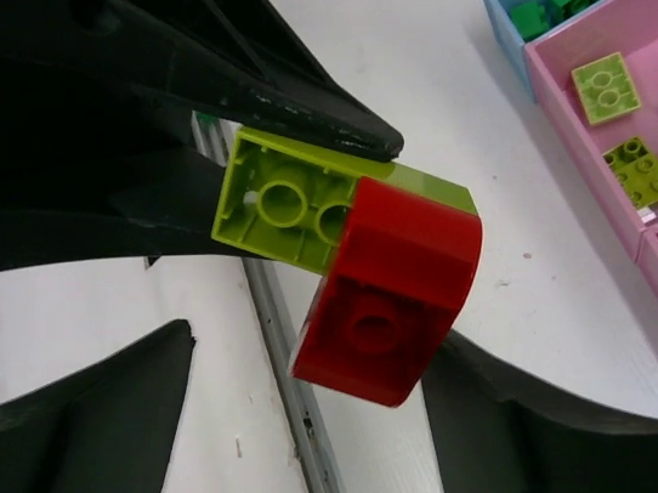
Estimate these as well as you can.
left or right of the gripper, the green brick seen at column 602, row 80?
Answer:
right
10 cm forward along the gripper axis — would that still leave it short of the green brick seen at column 602, row 80? (yes/no)
Answer:
yes
Compared with the jaws, is the wide pink tray seen at column 653, row 22 on the left or the right?
Answer:
right
Ignoring left-right and up-down, how far ahead of the fingers along the approach axis is the wide pink tray seen at column 653, row 22? I need it in cm.
Answer:
about 25.8 cm
